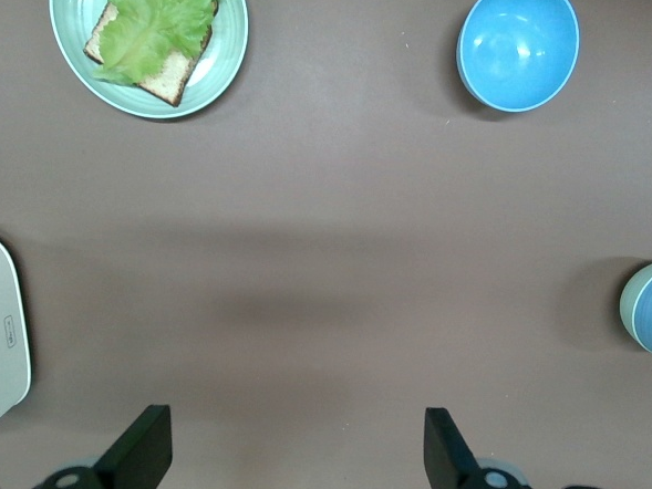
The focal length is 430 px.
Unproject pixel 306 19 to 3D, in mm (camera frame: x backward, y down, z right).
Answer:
(-488, -254, -22)

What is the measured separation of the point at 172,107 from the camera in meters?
0.48

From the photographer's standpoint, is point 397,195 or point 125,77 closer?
point 125,77

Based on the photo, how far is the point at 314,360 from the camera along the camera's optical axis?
57.9cm

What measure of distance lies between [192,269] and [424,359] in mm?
336

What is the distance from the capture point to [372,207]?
1.765 feet

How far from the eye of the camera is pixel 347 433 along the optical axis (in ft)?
2.00

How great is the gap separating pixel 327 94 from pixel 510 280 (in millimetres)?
343

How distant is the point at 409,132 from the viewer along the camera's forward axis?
20.60 inches

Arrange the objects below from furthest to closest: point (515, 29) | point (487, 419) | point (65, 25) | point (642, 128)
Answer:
point (487, 419) > point (642, 128) > point (515, 29) > point (65, 25)

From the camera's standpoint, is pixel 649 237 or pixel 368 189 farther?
pixel 649 237

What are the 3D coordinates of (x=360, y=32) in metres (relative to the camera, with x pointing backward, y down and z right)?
(-0.496, -0.243, 0.040)

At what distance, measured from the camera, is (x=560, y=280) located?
23.04 inches

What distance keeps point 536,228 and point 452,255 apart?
4.65 inches

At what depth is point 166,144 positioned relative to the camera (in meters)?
0.50

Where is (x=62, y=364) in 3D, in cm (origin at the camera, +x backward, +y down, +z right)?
(-55.1, 15.6, -34.3)

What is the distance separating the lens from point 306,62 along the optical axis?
497 millimetres

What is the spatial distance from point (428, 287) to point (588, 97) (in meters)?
0.31

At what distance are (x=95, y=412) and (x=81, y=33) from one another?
0.47 m

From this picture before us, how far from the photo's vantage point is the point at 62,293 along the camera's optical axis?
530 mm

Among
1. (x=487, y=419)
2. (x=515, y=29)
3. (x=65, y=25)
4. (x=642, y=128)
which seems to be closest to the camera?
(x=65, y=25)

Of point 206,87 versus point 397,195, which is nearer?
point 206,87

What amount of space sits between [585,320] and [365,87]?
44.4 centimetres
